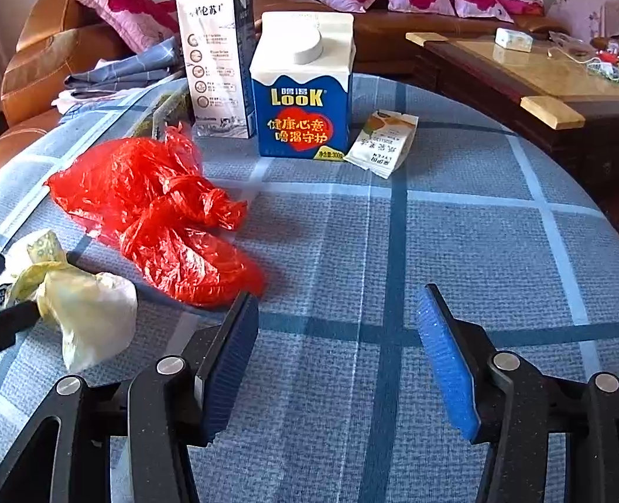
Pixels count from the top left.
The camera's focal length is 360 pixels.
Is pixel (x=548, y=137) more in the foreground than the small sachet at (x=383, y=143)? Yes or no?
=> no
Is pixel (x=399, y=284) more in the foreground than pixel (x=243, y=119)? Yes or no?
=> yes
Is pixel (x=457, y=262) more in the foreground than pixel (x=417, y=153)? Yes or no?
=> yes
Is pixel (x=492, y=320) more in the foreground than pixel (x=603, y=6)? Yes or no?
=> yes
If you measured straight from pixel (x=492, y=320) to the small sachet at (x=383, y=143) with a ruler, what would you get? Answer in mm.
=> The distance of pixel (x=492, y=320) from the small sachet at (x=383, y=143) is about 153 millimetres.
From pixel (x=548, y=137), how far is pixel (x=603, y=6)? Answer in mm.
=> The distance from pixel (x=548, y=137) to pixel (x=603, y=6) is 2760 millimetres.
